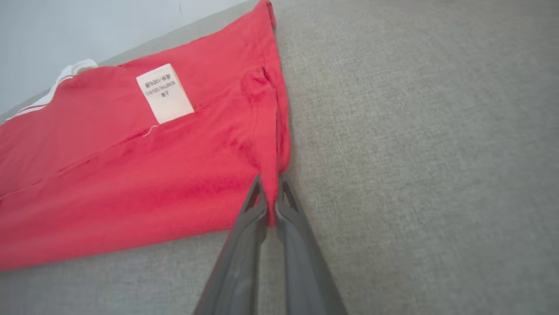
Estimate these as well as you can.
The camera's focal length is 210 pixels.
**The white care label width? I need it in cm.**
2.6

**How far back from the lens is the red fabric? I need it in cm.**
14.8

